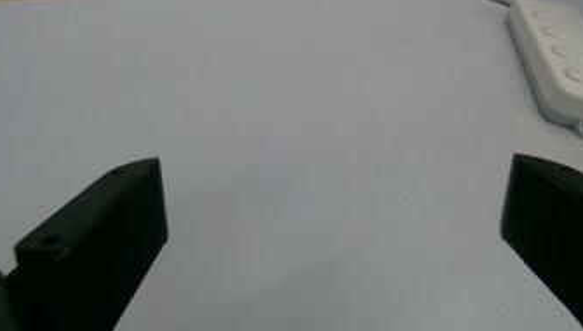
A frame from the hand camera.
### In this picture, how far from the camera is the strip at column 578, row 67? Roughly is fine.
300 millimetres.

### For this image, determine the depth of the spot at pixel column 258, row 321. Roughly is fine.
157 millimetres.

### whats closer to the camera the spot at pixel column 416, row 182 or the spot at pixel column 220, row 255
The spot at pixel column 220, row 255.

